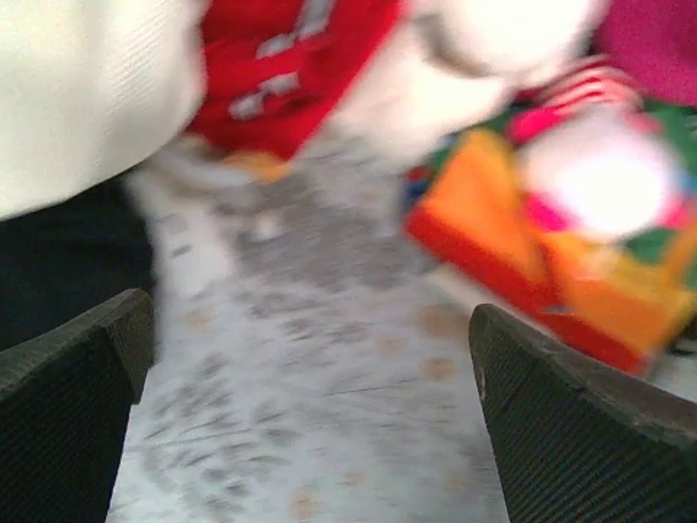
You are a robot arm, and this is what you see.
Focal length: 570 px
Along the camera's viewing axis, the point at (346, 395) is 415 mm out.
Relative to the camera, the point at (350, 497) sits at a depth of 389 mm.
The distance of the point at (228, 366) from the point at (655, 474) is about 348 mm.
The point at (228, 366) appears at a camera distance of 395 mm.
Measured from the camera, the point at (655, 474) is 72 mm away.
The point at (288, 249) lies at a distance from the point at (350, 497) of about 187 mm.
